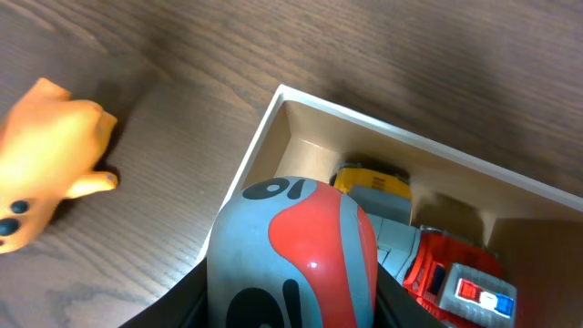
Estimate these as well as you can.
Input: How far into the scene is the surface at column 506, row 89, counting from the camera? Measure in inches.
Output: Roughly 10.1 inches.
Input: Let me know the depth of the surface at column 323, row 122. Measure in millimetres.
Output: 187 millimetres from the camera.
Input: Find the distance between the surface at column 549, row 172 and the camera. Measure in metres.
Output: Approximately 0.244 metres.
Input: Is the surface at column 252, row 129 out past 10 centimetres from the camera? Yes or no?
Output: Yes.
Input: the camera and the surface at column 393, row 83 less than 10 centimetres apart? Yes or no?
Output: No.
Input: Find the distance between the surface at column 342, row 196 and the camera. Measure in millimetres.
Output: It's about 83 millimetres away.
